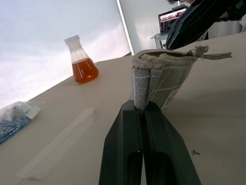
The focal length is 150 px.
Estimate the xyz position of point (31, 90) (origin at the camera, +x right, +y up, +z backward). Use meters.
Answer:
(-0.439, 0.014, -0.724)

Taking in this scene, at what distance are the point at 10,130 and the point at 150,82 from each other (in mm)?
406

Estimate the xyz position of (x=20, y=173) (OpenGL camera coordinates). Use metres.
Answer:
(-0.153, -0.120, -0.224)

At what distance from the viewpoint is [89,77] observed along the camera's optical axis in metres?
0.570

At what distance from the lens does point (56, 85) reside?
67.1cm

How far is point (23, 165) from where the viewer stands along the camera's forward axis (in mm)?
236

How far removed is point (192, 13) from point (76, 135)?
24.5cm

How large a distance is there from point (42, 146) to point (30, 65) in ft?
1.956

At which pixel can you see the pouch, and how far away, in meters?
[166, 77], 0.097 meters

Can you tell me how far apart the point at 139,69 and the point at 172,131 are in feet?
0.106

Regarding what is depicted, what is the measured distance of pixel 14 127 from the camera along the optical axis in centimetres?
36.4

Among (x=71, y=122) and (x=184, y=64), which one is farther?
(x=71, y=122)

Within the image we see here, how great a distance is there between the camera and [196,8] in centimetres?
14.0

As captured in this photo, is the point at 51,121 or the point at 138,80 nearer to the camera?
the point at 138,80

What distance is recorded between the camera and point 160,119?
0.070 m

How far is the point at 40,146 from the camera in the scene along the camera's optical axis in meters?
0.273

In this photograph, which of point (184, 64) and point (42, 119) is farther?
point (42, 119)

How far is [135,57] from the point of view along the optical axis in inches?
3.16
